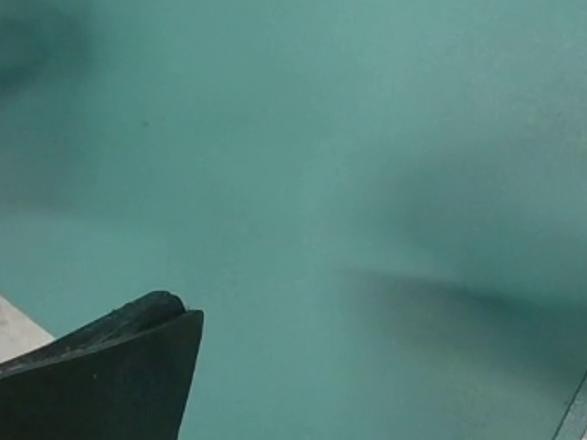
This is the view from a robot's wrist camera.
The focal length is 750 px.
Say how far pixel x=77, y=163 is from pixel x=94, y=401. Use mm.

153 mm

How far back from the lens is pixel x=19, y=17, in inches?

10.4 in

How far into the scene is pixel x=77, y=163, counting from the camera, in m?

0.254 m

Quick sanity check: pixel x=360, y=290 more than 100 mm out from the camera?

yes

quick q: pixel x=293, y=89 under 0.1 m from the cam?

no

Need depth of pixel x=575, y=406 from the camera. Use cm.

15.2 cm

